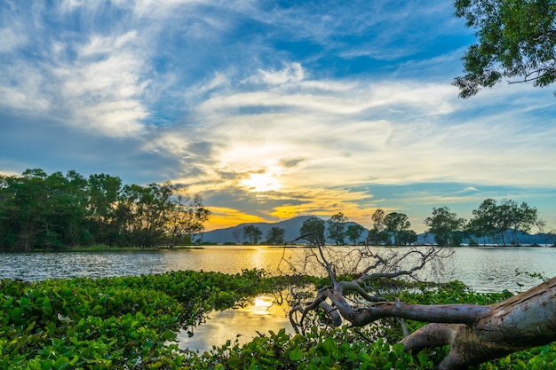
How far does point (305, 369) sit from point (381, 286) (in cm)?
1338

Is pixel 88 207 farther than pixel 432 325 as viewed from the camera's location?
Yes

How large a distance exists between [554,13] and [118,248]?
7973 cm

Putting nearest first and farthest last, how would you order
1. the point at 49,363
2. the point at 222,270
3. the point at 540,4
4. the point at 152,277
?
the point at 49,363
the point at 540,4
the point at 152,277
the point at 222,270

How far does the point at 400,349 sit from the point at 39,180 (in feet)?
253

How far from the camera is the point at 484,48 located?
1139cm

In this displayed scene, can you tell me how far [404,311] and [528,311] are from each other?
4.36 feet

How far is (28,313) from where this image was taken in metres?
7.14

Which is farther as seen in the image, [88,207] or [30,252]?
[88,207]

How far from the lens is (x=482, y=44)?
452 inches

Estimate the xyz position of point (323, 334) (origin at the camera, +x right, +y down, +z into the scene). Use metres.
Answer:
(0.87, 2.86, 6.35)

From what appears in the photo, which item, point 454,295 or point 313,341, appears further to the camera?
point 454,295

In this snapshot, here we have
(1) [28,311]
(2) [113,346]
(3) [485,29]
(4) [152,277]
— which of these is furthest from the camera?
(4) [152,277]

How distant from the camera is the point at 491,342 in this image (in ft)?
10.9

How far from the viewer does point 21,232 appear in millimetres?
60094

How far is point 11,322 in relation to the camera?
275 inches

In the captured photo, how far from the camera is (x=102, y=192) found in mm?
76125

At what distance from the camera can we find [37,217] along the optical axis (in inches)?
2363

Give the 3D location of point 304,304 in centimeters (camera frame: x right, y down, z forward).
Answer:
(92, 420, 1170)

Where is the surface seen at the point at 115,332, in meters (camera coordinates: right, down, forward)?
(-3.09, 2.79, 6.32)

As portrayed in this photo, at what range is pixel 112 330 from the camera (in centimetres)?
629

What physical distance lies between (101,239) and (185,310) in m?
75.4

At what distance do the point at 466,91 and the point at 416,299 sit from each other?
794 centimetres
